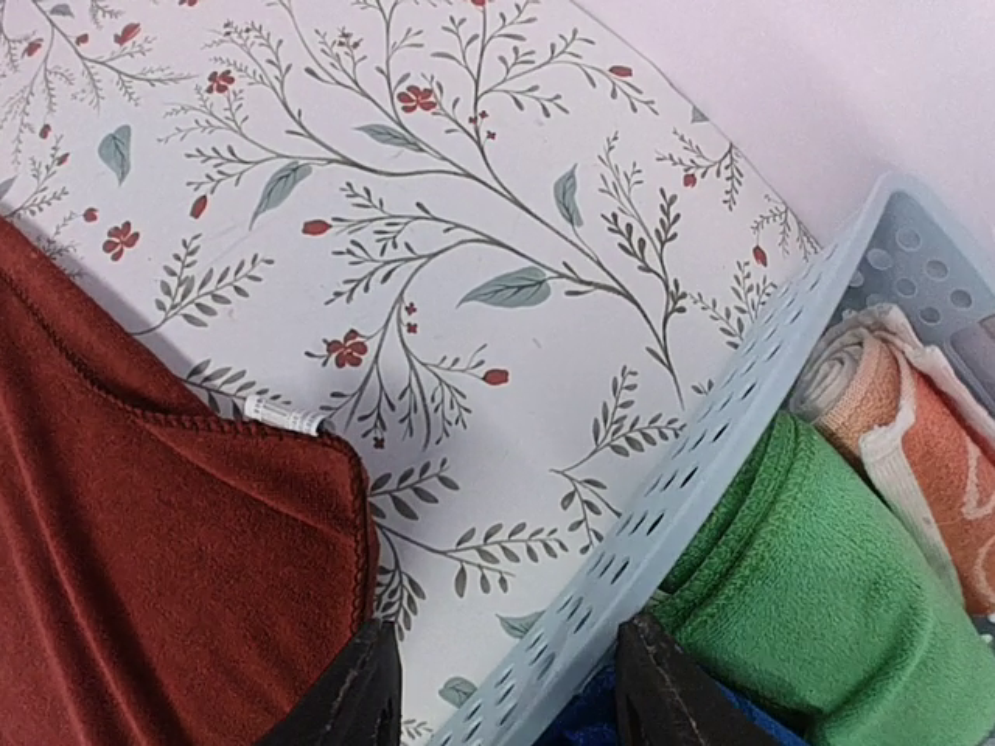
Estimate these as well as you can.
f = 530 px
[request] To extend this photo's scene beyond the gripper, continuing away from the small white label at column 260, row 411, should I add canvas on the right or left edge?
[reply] right
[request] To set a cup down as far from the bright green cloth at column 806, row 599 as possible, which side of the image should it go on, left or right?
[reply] left
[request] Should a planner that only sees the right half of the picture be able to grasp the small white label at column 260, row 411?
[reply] no
